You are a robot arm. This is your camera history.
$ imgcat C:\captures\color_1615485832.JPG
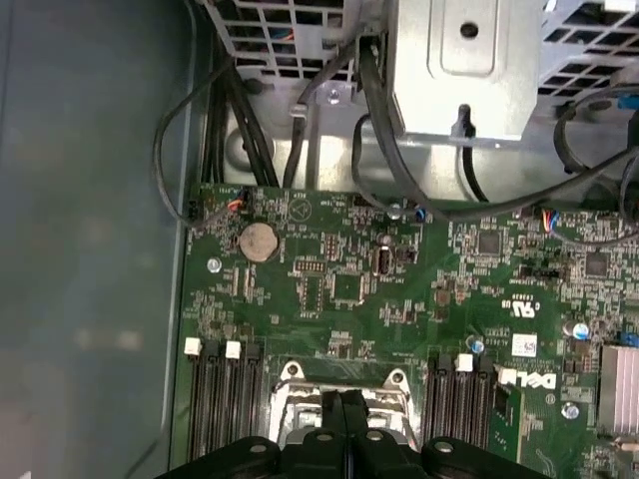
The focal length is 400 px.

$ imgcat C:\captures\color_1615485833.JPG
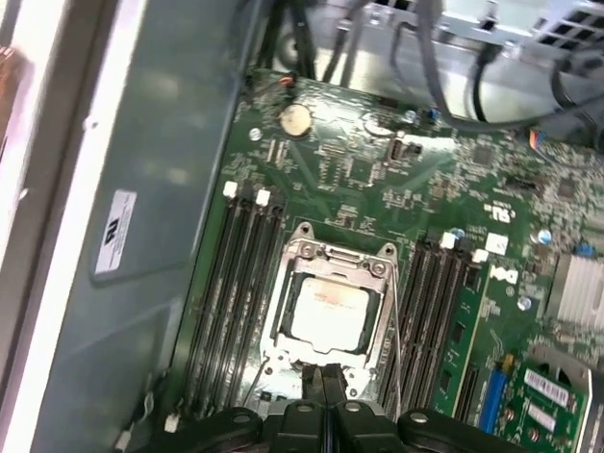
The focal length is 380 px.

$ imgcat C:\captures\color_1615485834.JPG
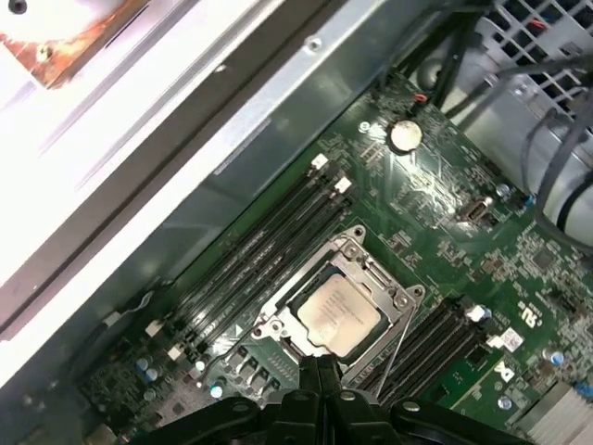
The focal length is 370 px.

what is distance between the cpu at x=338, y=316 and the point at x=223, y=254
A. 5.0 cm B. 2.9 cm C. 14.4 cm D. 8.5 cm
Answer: D
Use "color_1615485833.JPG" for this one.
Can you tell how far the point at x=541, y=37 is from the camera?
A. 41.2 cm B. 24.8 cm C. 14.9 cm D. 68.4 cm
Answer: B
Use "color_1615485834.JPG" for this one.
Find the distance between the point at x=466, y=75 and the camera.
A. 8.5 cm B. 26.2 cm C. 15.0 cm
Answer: B
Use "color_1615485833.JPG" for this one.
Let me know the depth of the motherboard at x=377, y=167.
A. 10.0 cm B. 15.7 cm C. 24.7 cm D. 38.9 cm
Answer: C
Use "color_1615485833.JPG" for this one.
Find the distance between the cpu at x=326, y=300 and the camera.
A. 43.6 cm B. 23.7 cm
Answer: B
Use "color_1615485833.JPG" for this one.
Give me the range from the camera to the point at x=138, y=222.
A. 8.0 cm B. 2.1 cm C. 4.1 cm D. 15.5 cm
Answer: D
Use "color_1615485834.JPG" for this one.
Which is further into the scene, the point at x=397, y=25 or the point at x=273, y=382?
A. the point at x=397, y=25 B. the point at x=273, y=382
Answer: B
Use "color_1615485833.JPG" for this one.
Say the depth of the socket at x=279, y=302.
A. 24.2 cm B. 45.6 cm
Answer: A
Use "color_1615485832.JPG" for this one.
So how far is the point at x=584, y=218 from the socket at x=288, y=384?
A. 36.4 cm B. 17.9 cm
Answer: B
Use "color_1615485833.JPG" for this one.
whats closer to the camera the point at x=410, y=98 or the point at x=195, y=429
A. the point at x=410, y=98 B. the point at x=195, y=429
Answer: B
